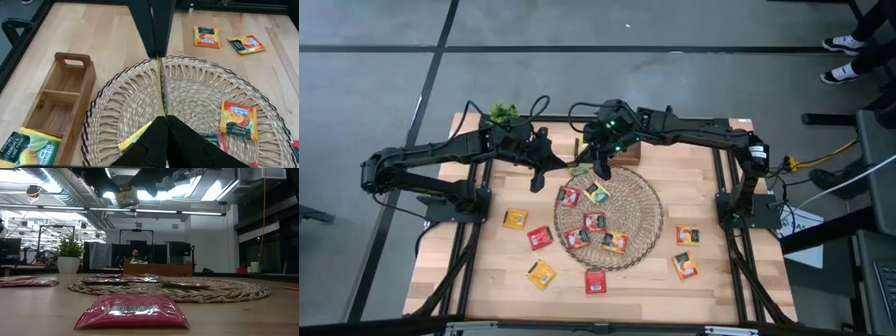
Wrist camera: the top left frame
Input: Distance of the point at [97, 140] from the lens, in m?
Output: 0.354m.
Input: Tell me the distance from the viewpoint to the wooden box seen at [65, 104]. Give it in m.
Output: 0.379m.
Input: Let me know the depth of the point at [25, 147]. Give it in m.
Output: 0.287m.
Input: Let me know the depth of the point at [115, 38]. Give it in m.
Output: 0.536m.
Input: How distant is the wooden box seen at [65, 104] from the point at [242, 120], in m?
Output: 0.327m.
Input: What is the distance between the point at [115, 38] and the point at [97, 140], measured point to point, in m?
Output: 0.281m.
Input: Which of the two, the point at [3, 78] or the point at [24, 160], is further from the camera?
Output: The point at [3, 78].
